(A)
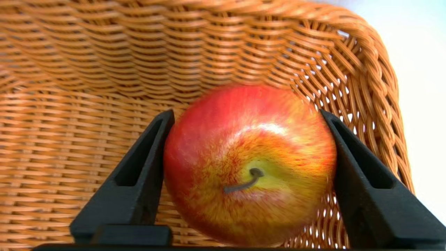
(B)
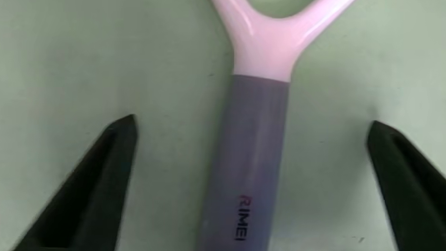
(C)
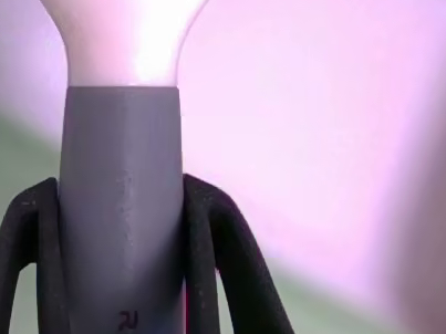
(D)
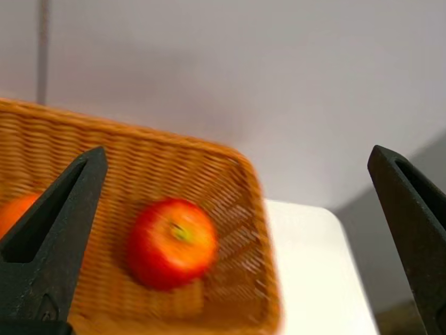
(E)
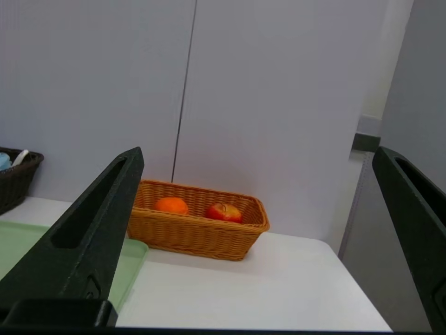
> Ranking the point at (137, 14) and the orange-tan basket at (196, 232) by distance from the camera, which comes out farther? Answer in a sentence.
The point at (137, 14) is deeper.
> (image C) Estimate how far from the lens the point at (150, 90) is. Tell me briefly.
10.7 cm from the camera.
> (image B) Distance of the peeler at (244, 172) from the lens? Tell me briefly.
Estimated at 10.2 cm.
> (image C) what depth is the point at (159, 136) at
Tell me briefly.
Roughly 10.8 cm from the viewpoint.
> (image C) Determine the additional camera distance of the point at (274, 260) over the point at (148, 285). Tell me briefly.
Around 18.5 cm deeper.
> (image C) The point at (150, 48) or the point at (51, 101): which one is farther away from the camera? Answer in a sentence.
My answer is the point at (51, 101).
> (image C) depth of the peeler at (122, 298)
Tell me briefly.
10.4 cm from the camera.
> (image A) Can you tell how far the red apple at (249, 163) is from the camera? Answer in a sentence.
I'd say 8.3 cm.
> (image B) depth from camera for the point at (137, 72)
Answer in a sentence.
The camera is 11.4 cm from the point at (137, 72).
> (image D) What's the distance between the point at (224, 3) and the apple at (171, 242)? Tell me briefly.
Approximately 18.4 cm.
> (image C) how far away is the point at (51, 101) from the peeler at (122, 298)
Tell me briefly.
Somewhere around 19.5 cm.
